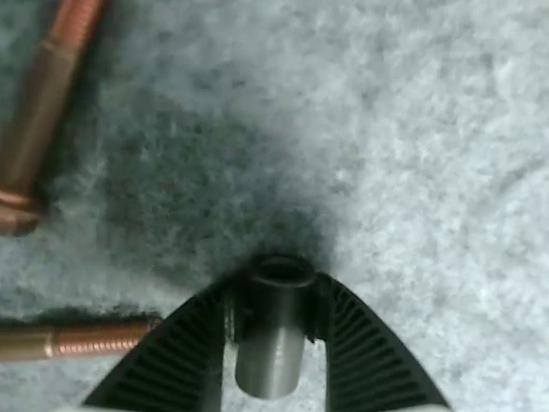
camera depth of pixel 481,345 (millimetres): 117
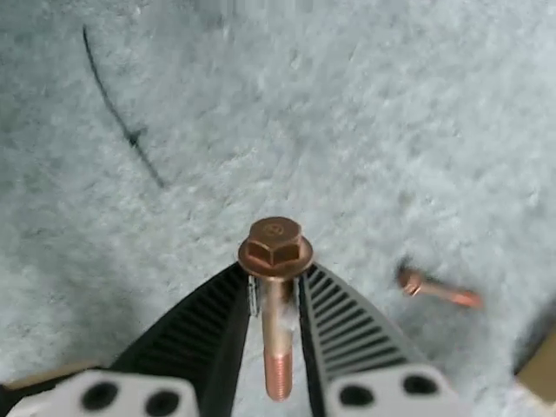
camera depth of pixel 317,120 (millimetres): 271
